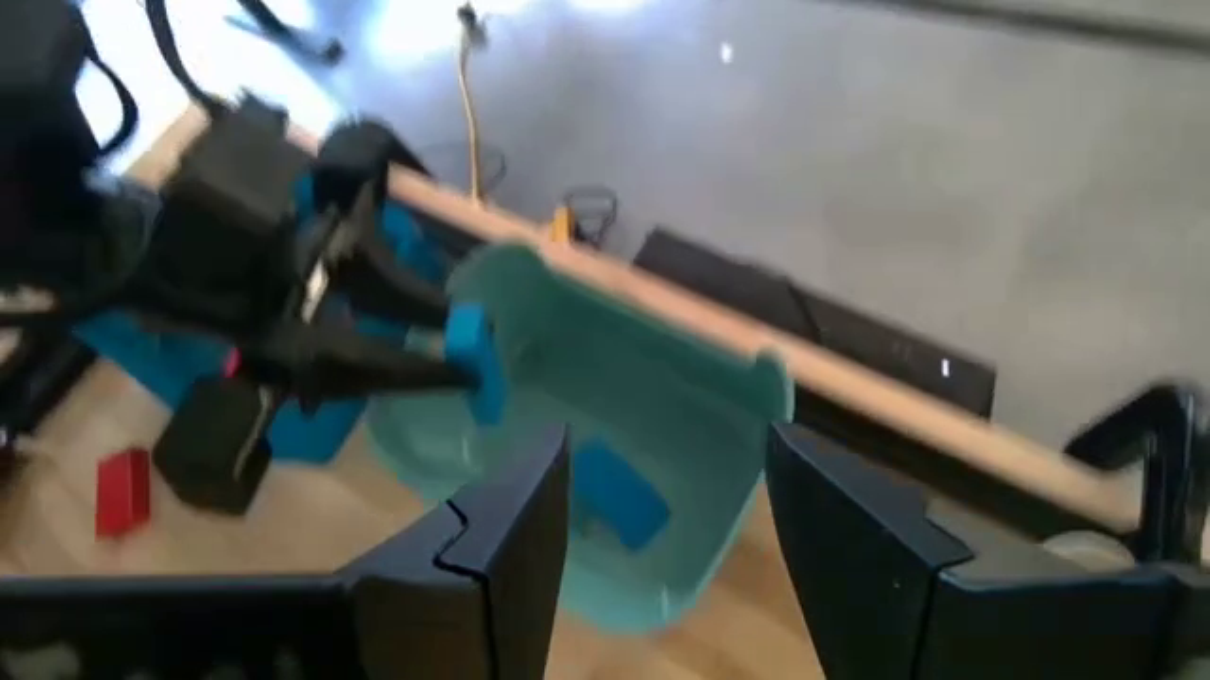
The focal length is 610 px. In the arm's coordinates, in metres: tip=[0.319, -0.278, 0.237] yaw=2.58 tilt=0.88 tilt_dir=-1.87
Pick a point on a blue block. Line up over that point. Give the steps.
Blue block: at (619, 497)
Spot straight below the gripper: (777, 588)
Offset right in the image ≈ -0.080 m
Offset up in the image ≈ 0.048 m
Image right, in the arm's axes = (cos(yaw), sin(yaw)) = (cos(2.58), sin(2.58)) = (-0.846, 0.533)
Image up, in the arm's axes = (-sin(yaw), cos(yaw)) = (-0.533, -0.846)
Move = offset right · image right + offset up · image up = -0.080 · (-0.846, 0.533) + 0.048 · (-0.533, -0.846) = (0.042, -0.083) m
New position = tip + move = (0.319, -0.278) + (0.042, -0.083) = (0.361, -0.361) m
Distance to move = √(0.042² + (-0.083)²) = 0.093 m
Lined up before the move (within 0.02 m)? 0.093 ≥ 0.02, so no
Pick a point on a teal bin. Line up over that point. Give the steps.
Teal bin: at (611, 374)
Spot straight below the gripper: (777, 588)
Offset right in the image ≈ -0.087 m
Offset up in the image ≈ 0.129 m
Image right, in the arm's axes = (cos(yaw), sin(yaw)) = (cos(2.58), sin(2.58)) = (-0.846, 0.533)
Image up, in the arm's axes = (-sin(yaw), cos(yaw)) = (-0.533, -0.846)
Move = offset right · image right + offset up · image up = -0.087 · (-0.846, 0.533) + 0.129 · (-0.533, -0.846) = (0.005, -0.156) m
New position = tip + move = (0.319, -0.278) + (0.005, -0.156) = (0.324, -0.434) m
Distance to move = √(0.005² + (-0.156)²) = 0.156 m
Lined up before the move (within 0.02 m)? 0.156 ≥ 0.02, so no
